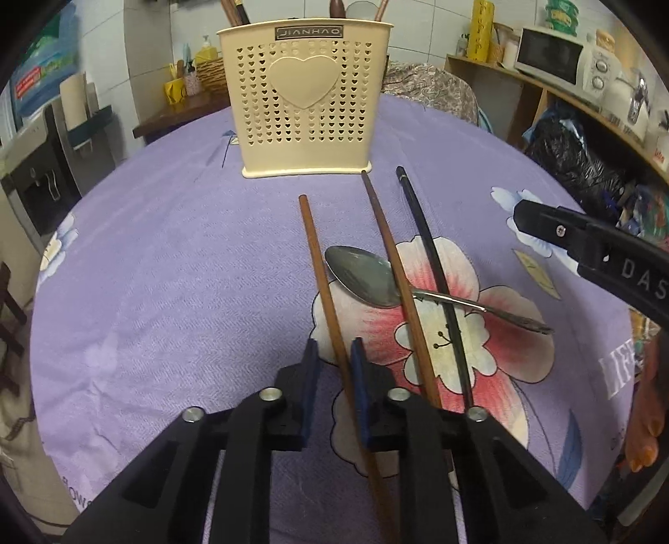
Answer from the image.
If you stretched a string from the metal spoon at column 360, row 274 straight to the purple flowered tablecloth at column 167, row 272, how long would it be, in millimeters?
Close to 136 millimeters.

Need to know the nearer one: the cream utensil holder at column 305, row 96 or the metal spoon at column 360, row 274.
Looks like the metal spoon.

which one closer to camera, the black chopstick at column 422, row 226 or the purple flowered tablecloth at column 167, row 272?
The purple flowered tablecloth, it seems.

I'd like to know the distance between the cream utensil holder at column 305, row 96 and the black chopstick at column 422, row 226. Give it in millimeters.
Around 146 millimeters.

